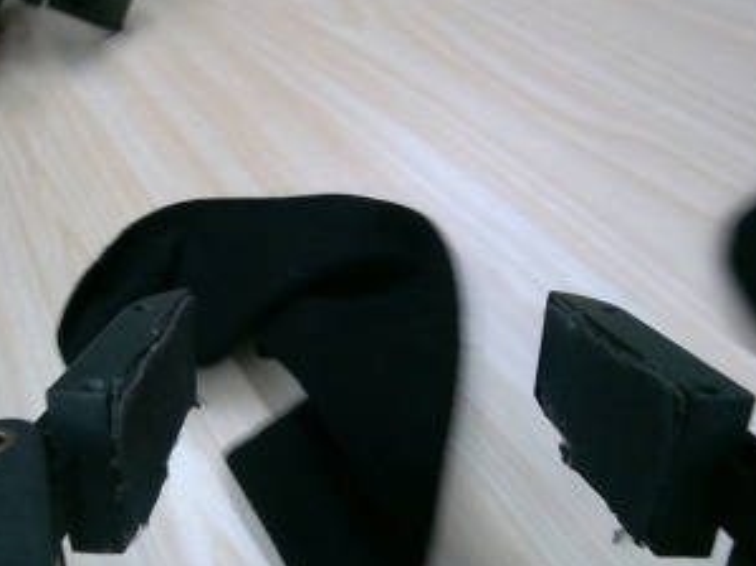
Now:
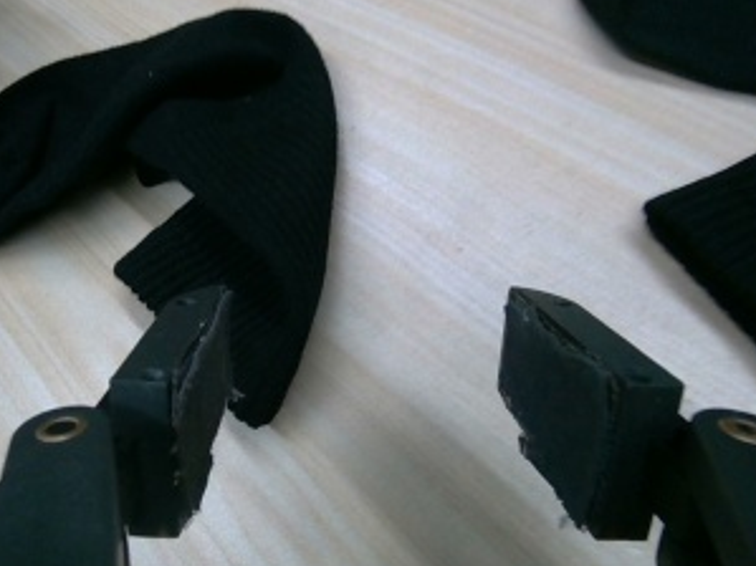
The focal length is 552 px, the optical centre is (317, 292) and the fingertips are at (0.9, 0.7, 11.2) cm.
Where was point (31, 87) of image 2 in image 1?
[167, 218]
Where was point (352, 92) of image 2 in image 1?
[478, 308]
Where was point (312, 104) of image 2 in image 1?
[436, 303]
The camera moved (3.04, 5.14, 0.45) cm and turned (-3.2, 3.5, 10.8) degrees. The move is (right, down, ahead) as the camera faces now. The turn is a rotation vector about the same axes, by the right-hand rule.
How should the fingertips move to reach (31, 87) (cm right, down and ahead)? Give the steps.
Same point in image 1: (167, 218)
Lens distortion: small
Corrected for the turn = (167, 218) rotated by (3.2, -3.5, -10.8) degrees = (114, 218)
Parallax in y = 218 − 87 = 131 px
Pixels from centre = 218 − 292 = -74 px
Depth = (focal length × move down − pixels from centre × move ahead) ÷ parallax = (552 × 5.14 − (-74) × 0.45) ÷ 131 = (2837.28 − (-33.3)) ÷ 131 = 2870.58 ÷ 131 = 21.9 cm
Right of the camera ≈ -11.5 cm
Down from the camera ≈ -8.2 cm
From the fingertips = (right, down, depth) − fingertips = (-11.5, -8.2, 21.9) − (0.9, 0.7, 11.2) = (-12.4, -8.9, 10.7) cm
Between the fingers? no
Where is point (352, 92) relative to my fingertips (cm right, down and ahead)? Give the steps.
Same point in image 1: (478, 308)
Lens distortion: small
Corrected for the turn = (478, 308) rotated by (3.2, -3.5, -10.8) degrees = (440, 250)
Parallax in y = 250 − 92 = 158 px
Pixels from centre = 250 − 292 = -42 px
Depth = (focal length × move down − pixels from centre × move ahead) ÷ parallax = (552 × 5.14 − (-42) × 0.45) ÷ 158 = (2837.28 − (-18.9)) ÷ 158 = 2856.18 ÷ 158 = 18.1 cm
Right of the camera = (x − centre x) × depth ÷ focal length = (352 − 317) × 18.1 ÷ 552 = 1.1 cm
Down from the camera = (y − centre y) × depth ÷ focal length = (92 − 292) × 18.1 ÷ 552 = -6.6 cm
From the fingertips = (right, down, depth) − fingertips = (1.1, -6.6, 18.1) − (0.9, 0.7, 11.2) = (0.2, -7.3, 6.9) cm
Between the fingers? no
